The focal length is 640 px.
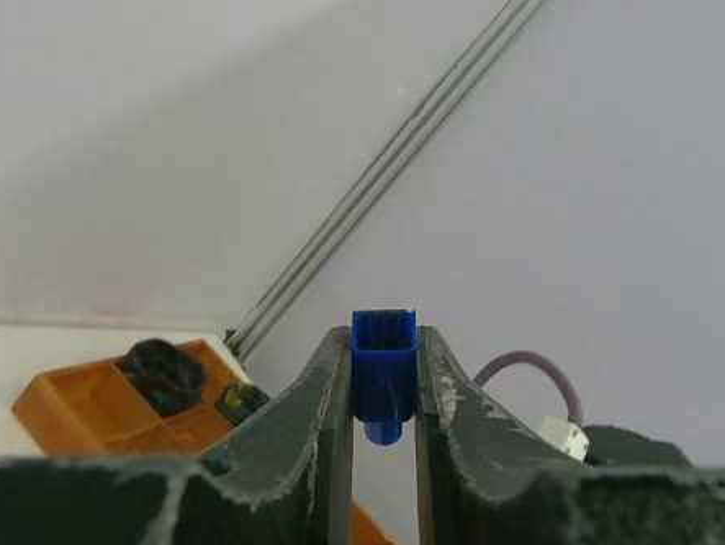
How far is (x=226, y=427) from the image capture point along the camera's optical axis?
714 mm

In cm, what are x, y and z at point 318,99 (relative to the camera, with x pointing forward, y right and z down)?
(75.9, -5.2, -20.7)

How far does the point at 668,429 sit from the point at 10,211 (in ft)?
2.432

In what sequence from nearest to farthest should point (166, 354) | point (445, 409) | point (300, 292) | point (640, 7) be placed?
point (445, 409), point (166, 354), point (640, 7), point (300, 292)

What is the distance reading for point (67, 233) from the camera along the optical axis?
65.5 cm

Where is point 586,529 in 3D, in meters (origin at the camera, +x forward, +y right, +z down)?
(0.032, 0.011, 0.013)

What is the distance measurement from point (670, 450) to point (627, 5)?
676mm

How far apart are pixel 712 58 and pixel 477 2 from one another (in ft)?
0.997

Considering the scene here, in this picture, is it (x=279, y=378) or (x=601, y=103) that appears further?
(x=279, y=378)

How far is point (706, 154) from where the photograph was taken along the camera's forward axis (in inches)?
29.58

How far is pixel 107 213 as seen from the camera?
672 mm

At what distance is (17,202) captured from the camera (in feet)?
1.940

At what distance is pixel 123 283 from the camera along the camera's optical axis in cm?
76.2

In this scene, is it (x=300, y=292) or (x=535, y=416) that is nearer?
(x=535, y=416)

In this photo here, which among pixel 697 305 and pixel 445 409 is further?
pixel 697 305

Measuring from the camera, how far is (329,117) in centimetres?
79.7

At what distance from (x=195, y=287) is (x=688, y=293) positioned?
62.3 centimetres

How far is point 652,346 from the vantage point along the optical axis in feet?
2.483

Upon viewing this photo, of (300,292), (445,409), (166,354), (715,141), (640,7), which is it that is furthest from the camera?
(300,292)

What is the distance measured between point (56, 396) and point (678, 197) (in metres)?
0.711

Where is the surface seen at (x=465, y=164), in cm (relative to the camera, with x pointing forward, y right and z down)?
(88.6, 14.5, -15.1)

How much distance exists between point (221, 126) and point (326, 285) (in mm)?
338

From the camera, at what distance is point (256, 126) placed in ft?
2.381
